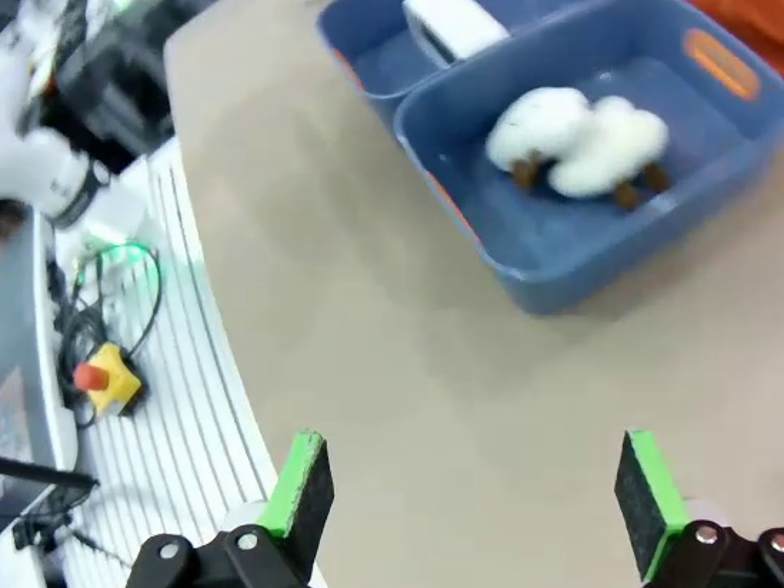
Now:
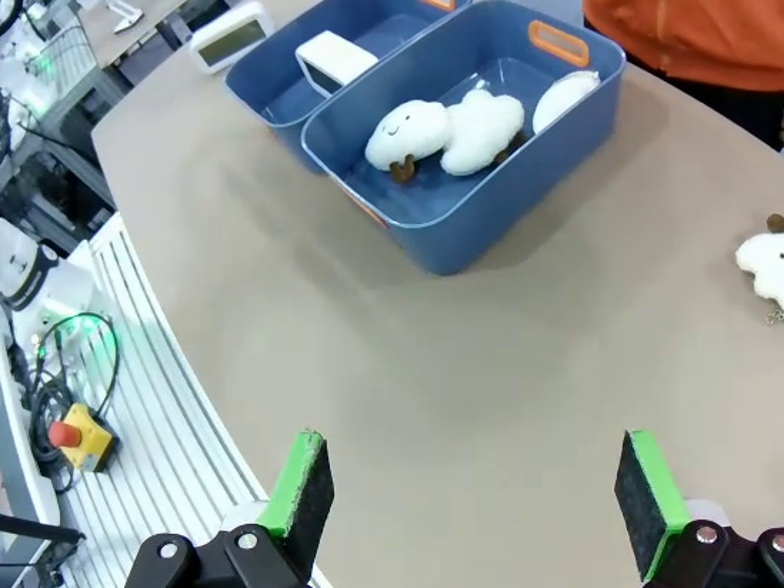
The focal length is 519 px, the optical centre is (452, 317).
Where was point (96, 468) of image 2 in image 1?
[120, 413]
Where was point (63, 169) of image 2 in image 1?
[139, 65]
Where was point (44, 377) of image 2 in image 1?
[79, 306]
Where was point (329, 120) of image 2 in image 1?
[434, 100]
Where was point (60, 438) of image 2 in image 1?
[86, 381]
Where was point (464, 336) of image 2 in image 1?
[549, 392]
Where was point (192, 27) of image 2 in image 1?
out of view
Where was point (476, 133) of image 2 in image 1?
[602, 152]
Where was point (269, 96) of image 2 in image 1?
[366, 44]
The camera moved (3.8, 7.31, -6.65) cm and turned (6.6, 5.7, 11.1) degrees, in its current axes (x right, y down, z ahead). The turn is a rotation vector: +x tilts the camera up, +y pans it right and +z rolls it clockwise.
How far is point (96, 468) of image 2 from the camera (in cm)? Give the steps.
Match in image 1: (120, 413)
Lens distortion: too large to triangulate
Depth by eye ≈ 64.2 cm
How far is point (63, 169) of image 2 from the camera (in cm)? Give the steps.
Match in image 1: (139, 65)
Lens distortion: too large to triangulate
Depth by eye ≈ 202.5 cm
